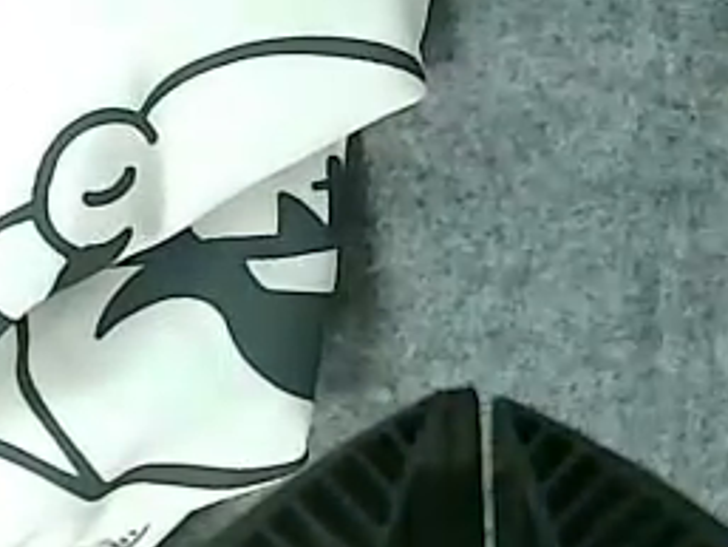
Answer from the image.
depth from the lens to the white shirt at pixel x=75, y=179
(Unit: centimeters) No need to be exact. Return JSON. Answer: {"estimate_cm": 24}
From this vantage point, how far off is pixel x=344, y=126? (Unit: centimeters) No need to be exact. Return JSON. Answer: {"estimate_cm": 25}
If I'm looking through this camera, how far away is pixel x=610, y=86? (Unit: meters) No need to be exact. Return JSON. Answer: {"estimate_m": 0.26}
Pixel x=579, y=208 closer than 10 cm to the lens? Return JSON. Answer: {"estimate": false}
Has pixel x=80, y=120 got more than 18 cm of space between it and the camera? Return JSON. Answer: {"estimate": true}
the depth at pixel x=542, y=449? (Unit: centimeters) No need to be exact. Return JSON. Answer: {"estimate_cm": 13}
